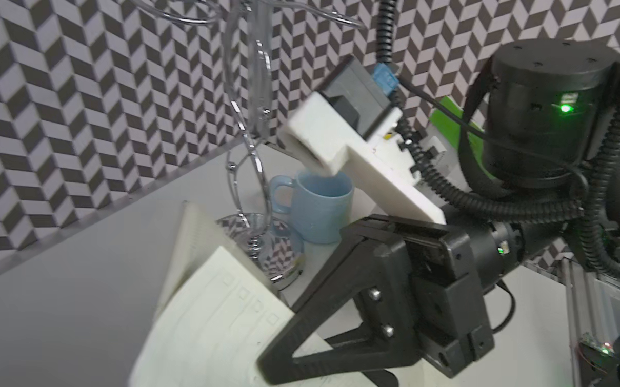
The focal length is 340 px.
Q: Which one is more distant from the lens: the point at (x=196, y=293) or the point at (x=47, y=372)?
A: The point at (x=47, y=372)
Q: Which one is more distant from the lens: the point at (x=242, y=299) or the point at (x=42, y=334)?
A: The point at (x=42, y=334)
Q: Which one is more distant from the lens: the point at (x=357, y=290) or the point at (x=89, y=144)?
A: The point at (x=89, y=144)
